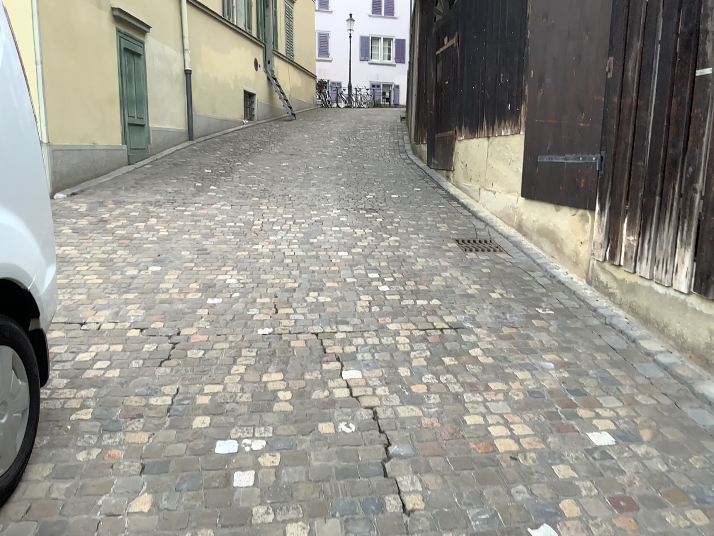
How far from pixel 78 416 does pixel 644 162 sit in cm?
338

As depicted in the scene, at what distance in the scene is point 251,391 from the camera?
9.33 ft

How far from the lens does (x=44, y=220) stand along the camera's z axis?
97.7 inches

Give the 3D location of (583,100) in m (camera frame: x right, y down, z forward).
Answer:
(1.72, -1.24, 4.39)

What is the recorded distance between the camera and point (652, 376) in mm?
3061

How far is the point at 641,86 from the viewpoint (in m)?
3.63

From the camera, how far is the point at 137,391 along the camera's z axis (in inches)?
110

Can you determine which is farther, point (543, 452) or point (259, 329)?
point (259, 329)

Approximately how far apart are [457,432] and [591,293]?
222 centimetres

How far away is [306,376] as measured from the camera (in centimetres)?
300

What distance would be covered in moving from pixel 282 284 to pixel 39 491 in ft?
7.95

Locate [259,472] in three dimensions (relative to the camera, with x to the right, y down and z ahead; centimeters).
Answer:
(-35, 77, 224)

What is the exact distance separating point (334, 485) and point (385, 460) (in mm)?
251

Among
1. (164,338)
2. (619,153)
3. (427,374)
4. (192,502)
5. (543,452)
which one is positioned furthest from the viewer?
(619,153)

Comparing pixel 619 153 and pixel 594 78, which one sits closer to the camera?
pixel 619 153

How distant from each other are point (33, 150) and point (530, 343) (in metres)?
2.71

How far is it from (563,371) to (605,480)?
907 millimetres

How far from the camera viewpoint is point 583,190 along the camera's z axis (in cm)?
440

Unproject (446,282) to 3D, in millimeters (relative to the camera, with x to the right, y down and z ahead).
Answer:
(723, 104, 4504)

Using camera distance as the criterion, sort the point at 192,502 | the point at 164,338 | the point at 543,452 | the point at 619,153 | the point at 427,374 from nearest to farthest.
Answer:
the point at 192,502
the point at 543,452
the point at 427,374
the point at 164,338
the point at 619,153

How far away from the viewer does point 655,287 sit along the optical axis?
11.4 feet

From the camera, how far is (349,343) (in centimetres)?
341

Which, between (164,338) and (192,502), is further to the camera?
(164,338)
